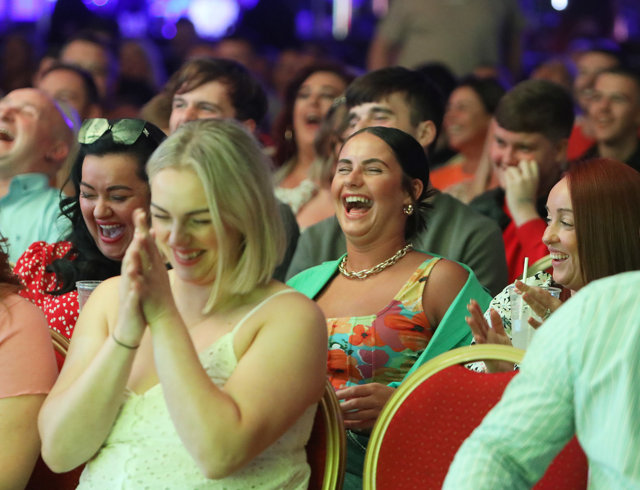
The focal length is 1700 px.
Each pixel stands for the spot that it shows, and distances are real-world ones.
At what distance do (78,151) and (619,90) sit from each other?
13.9 feet

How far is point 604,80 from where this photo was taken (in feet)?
27.9

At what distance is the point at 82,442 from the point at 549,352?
94 centimetres

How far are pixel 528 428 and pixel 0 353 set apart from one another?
1.24 meters

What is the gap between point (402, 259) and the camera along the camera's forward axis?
477 centimetres

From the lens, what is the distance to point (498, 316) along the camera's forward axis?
3531 millimetres

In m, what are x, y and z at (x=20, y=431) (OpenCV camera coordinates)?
(-0.58, 0.36, 3.31)

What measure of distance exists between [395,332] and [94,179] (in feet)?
3.03

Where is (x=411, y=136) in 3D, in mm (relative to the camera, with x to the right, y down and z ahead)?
(261, -308, 4844)

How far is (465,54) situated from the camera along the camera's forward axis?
10820mm

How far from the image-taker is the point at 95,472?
314 centimetres

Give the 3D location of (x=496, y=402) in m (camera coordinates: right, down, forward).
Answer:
(0.32, 0.29, 3.11)

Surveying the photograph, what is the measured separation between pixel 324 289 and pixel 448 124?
4.37 metres

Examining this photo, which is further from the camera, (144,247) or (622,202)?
(622,202)

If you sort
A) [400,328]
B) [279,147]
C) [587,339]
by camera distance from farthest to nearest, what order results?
1. [279,147]
2. [400,328]
3. [587,339]

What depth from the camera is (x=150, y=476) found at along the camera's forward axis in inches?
119

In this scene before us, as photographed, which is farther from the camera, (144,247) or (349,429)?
(349,429)

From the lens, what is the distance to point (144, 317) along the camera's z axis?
2.93 m

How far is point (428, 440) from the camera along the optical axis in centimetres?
316

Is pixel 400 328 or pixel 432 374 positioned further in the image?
pixel 400 328

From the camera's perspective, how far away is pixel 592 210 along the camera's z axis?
12.2 feet

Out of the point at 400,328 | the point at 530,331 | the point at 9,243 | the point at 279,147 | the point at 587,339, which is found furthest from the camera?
the point at 279,147

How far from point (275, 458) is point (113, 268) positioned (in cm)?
189
